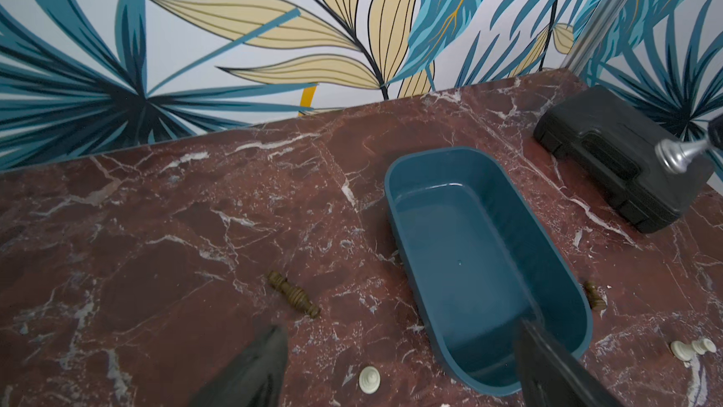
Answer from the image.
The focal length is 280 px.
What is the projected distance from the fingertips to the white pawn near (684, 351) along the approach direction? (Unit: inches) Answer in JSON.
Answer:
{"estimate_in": 5.7}
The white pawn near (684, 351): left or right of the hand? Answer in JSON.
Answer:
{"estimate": "right"}
